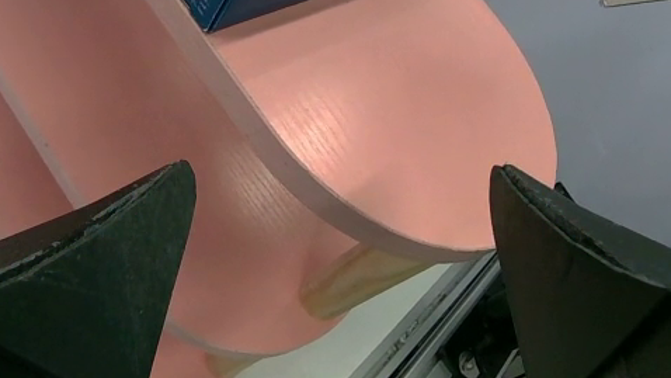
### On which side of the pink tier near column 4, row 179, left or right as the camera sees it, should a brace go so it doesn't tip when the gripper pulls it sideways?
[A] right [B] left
[A] right

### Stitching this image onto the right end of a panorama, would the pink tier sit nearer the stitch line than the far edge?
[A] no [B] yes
[B] yes

